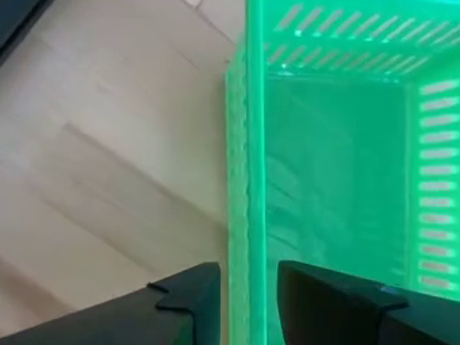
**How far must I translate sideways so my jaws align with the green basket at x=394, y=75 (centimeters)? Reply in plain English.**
The left-right offset of the green basket at x=394, y=75 with respect to the end effector is 7.7 centimeters right.

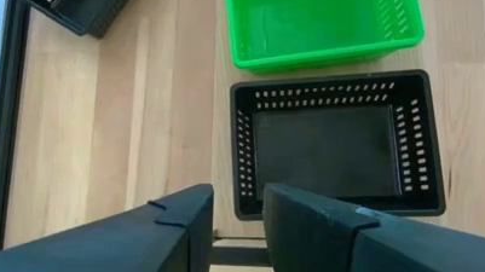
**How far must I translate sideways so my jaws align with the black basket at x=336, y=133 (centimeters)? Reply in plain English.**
The left-right offset of the black basket at x=336, y=133 with respect to the end effector is 12.1 centimeters right.

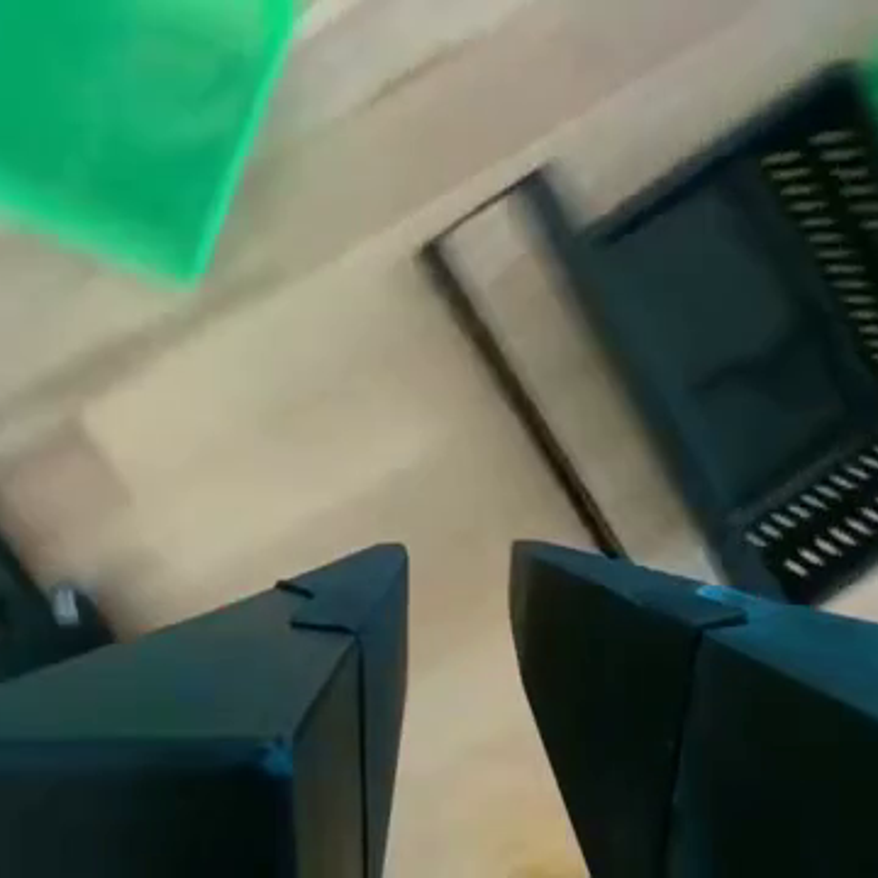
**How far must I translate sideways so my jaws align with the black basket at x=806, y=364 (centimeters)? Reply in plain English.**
The left-right offset of the black basket at x=806, y=364 with respect to the end effector is 17.5 centimeters right.

